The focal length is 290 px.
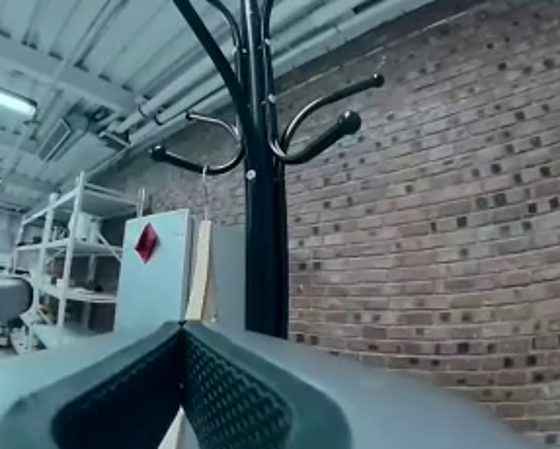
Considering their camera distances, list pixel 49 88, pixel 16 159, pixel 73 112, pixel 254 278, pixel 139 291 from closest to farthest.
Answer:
pixel 254 278
pixel 139 291
pixel 49 88
pixel 73 112
pixel 16 159

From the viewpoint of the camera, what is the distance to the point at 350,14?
144.6cm

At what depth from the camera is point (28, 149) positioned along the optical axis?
2.577 metres

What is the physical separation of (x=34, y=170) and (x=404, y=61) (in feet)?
13.819

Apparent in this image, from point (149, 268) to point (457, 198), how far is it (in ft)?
4.420

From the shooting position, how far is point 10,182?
281.0 cm

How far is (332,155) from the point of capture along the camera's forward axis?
5.074ft

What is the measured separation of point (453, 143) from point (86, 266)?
10.791ft

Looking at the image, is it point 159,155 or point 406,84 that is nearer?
point 159,155

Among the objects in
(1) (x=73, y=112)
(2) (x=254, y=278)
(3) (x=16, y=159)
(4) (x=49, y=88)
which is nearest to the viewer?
(2) (x=254, y=278)

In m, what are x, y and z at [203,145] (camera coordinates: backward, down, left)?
(-2.133, -0.596, 0.561)

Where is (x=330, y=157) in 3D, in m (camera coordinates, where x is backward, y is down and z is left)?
(-1.554, -0.341, -0.271)

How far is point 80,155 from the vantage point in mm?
2785

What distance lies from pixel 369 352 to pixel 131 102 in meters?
2.464

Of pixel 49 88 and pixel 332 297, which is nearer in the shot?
pixel 332 297

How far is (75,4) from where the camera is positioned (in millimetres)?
1243

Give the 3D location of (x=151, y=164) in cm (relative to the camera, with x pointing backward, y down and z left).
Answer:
(-246.3, -52.5, 115.5)

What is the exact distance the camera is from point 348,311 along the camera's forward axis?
1.393 meters

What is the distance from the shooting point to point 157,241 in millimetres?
1276

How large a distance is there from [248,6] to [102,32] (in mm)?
1918

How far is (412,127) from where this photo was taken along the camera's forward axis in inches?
52.41

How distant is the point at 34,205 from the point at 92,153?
1.551 meters

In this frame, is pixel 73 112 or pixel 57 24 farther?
pixel 73 112
